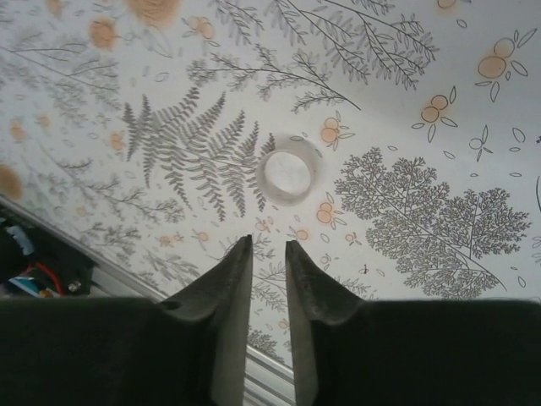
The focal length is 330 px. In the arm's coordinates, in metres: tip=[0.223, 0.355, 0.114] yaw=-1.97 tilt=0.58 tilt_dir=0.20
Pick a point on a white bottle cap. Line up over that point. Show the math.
White bottle cap: pixel (287, 173)
Going straight down, the gripper lands at: (318, 178)
Offset right in the picture ≈ -0.022 m
Offset up in the picture ≈ 0.001 m
Picture right, in the arm's axes = (cos(yaw), sin(yaw)) = (cos(-1.97), sin(-1.97)) = (-0.389, -0.921)
Picture up, in the arm's axes = (-sin(yaw), cos(yaw)) = (0.921, -0.389)
Move = offset right × picture right + offset up × picture up = -0.022 × (-0.389, -0.921) + 0.001 × (0.921, -0.389) = (0.009, 0.020) m
Goal = tip + move = (0.223, 0.355) + (0.009, 0.020) = (0.232, 0.375) m
Length of the move = √(0.009² + 0.020²) = 0.022 m
Lined up before moving (within 0.02 m)? 0.022 ≥ 0.02, so no
